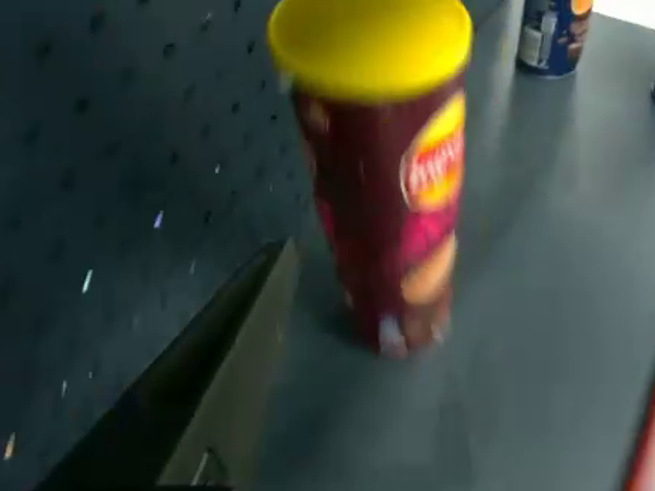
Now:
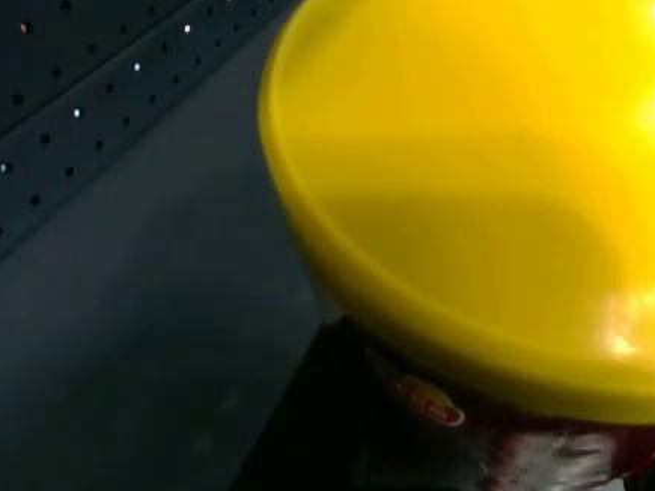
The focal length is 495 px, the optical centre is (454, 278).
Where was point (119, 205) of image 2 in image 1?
hidden
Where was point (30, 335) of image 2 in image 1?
[286, 327]
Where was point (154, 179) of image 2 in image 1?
hidden
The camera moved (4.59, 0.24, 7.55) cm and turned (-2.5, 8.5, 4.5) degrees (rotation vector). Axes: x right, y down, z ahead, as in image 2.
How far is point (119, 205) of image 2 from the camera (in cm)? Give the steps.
In image 1: hidden, so can't triangulate
Depth by eye ~ 27.8 cm
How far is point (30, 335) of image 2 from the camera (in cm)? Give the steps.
In image 1: (286, 327)
Lens distortion: small
Corrected for the turn = (286, 327) rotated by (2.5, -8.5, -4.5) degrees = (204, 324)
Shift in x = 204 - 30 = 174 px
Pixels from centre = 204 - 454 = -250 px
Depth = (focal length * move right - pixels from centre * move ahead) / shift = (495 * 4.59 - (-250) * 7.55) / 174 = (2272.05 - (-1887.5)) / 174 = 4159.55 / 174 = 23.9 cm
